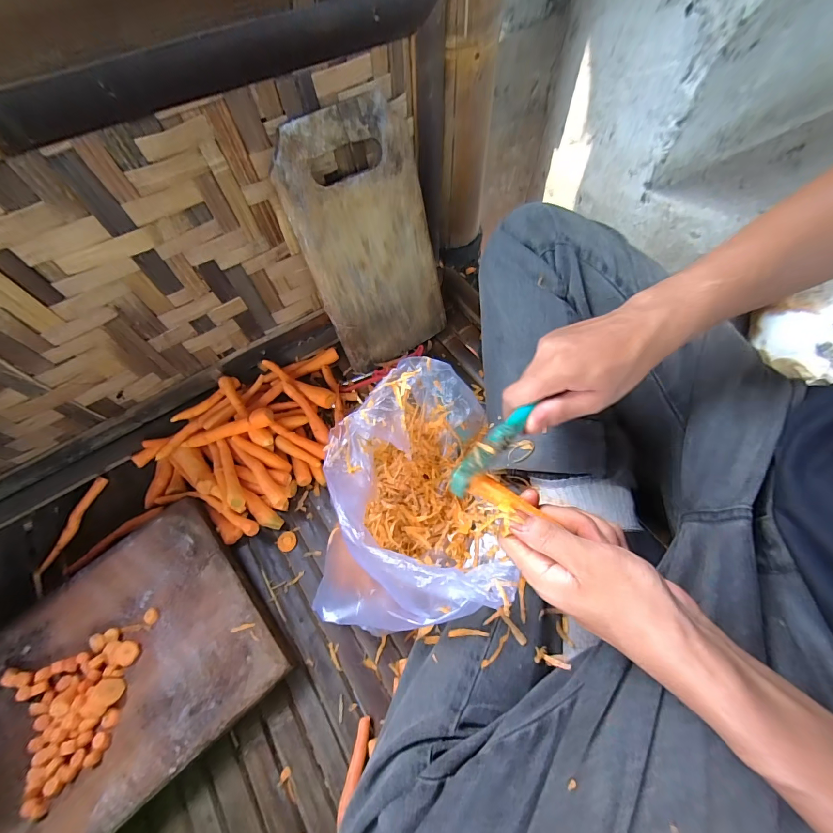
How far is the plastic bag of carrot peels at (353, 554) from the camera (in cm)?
36.0
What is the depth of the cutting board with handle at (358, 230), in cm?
45.2
